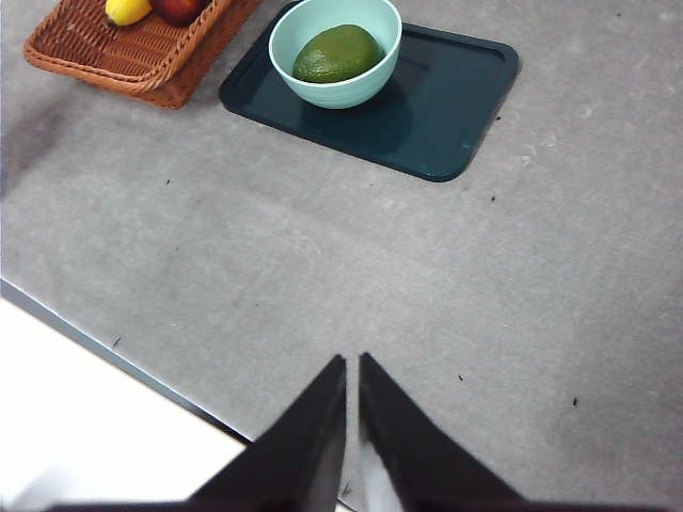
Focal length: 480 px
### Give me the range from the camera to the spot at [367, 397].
The camera is separated from the spot at [367, 397] by 3.8 inches.

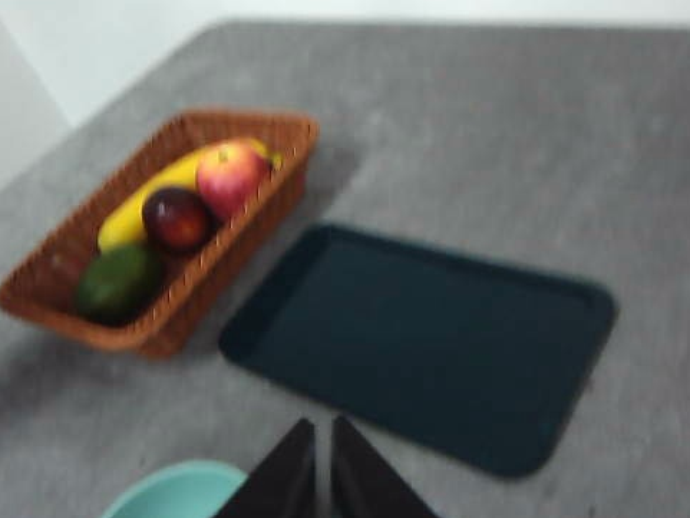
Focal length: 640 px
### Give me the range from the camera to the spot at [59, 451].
The camera is separated from the spot at [59, 451] by 19.2 inches.

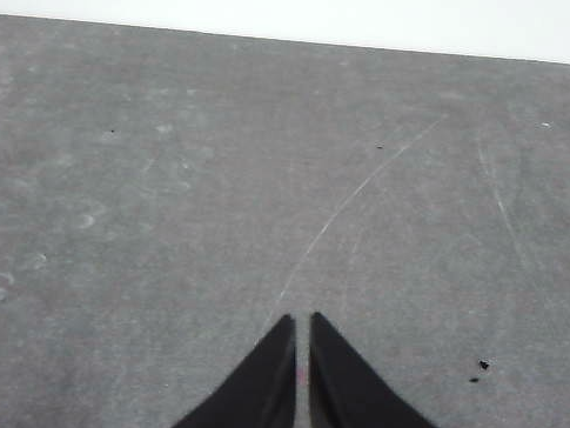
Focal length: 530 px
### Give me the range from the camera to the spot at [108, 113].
The camera is separated from the spot at [108, 113] by 18.5 inches.

